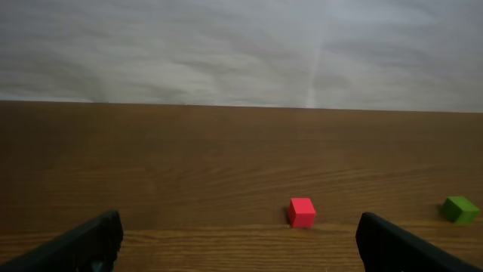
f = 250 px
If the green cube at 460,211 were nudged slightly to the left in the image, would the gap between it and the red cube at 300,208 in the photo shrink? yes
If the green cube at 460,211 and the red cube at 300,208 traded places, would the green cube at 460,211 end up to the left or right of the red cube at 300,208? left
